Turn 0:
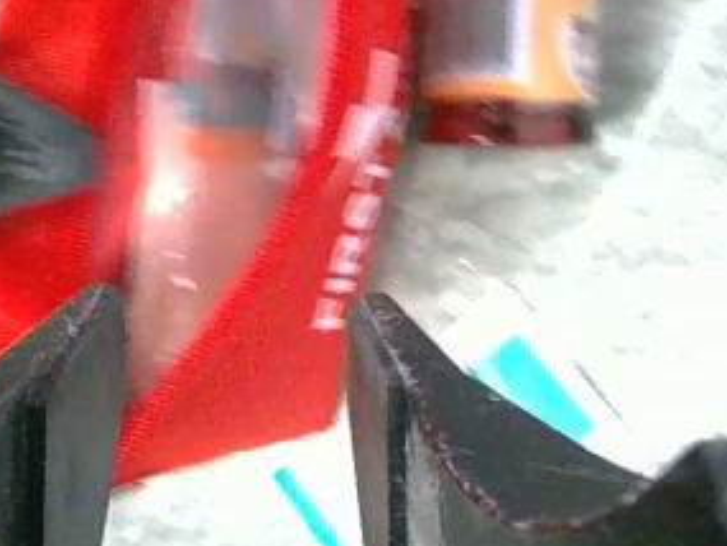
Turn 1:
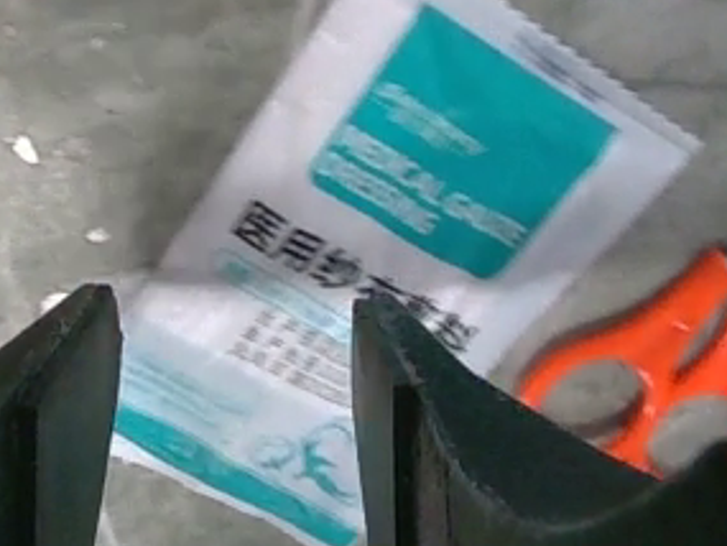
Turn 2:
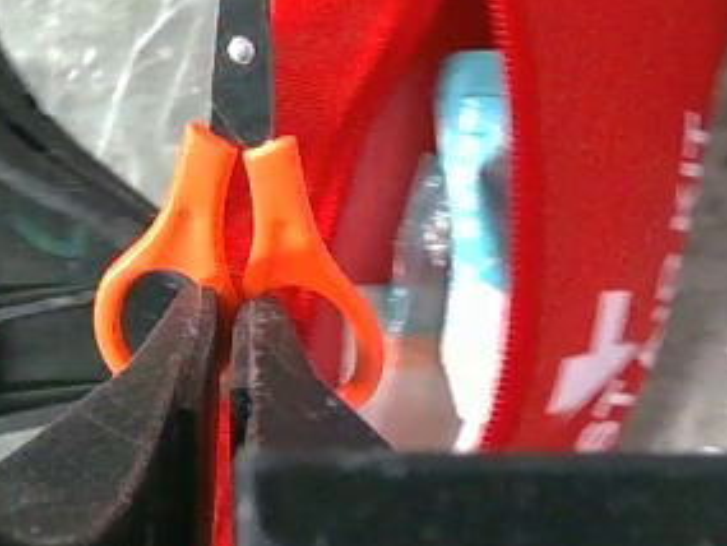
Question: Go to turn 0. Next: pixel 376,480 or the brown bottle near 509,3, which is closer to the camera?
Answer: Going with pixel 376,480.

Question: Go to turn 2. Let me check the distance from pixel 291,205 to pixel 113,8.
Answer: About 301 millimeters, straight-line.

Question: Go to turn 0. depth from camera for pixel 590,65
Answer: Roughly 243 millimeters.

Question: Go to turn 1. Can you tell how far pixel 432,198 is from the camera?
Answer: Approximately 157 millimeters.

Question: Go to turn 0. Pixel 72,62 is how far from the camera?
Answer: The depth is 198 millimeters.

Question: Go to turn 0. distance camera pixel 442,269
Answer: I'd estimate 294 millimeters.

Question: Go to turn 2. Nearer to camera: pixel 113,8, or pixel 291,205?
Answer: Going with pixel 291,205.

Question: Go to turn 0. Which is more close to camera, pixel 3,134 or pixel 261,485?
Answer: The closer one is pixel 3,134.

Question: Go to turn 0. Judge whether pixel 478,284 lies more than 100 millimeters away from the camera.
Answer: yes

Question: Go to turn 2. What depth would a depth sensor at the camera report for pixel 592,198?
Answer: The depth is 193 millimeters.

